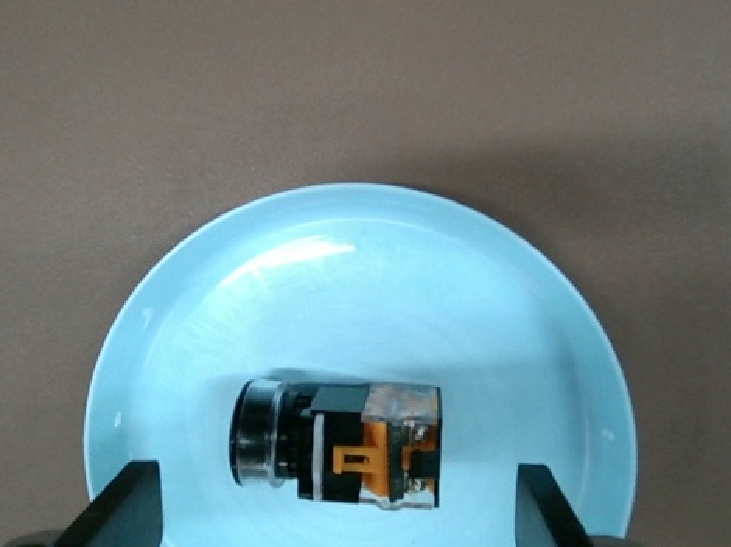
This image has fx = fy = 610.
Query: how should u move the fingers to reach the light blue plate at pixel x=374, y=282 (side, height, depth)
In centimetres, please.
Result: 0.9 centimeters to the right, 5.4 centimeters up, 4.4 centimeters forward
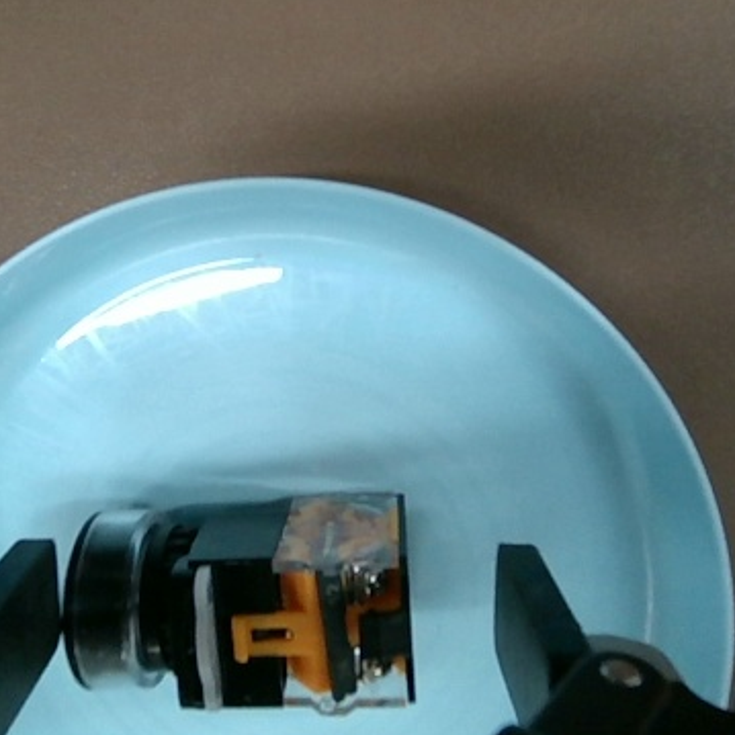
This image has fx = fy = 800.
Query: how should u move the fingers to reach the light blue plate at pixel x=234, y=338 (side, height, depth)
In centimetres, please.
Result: 0.9 centimeters to the left, 5.2 centimeters up, 0.7 centimeters forward
